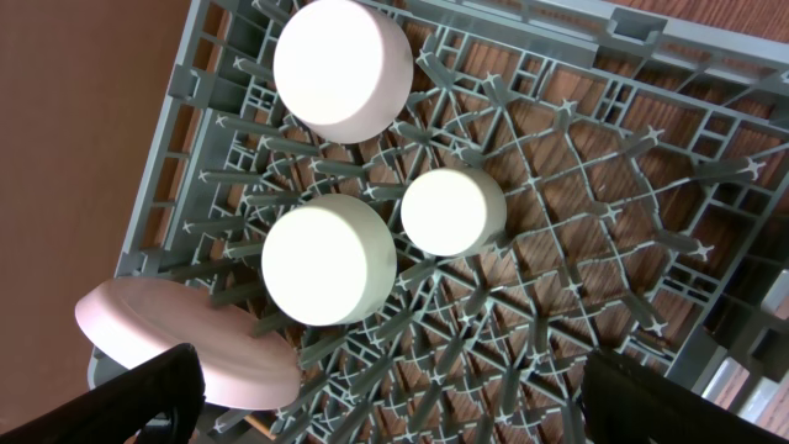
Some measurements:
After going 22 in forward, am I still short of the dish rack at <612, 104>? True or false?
False
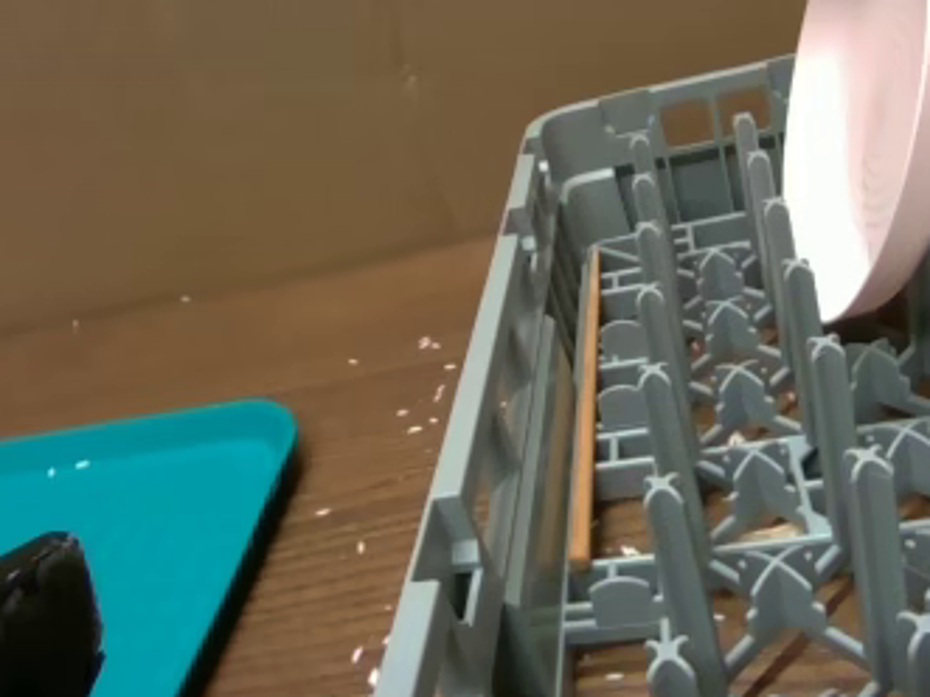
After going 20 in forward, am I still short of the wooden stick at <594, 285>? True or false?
False
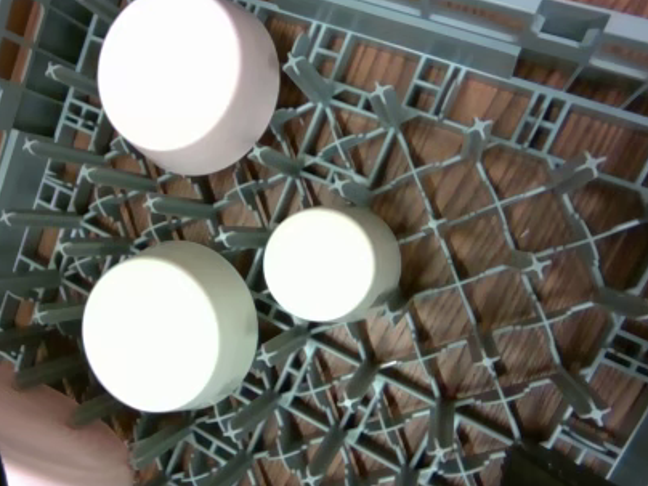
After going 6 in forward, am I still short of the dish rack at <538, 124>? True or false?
True
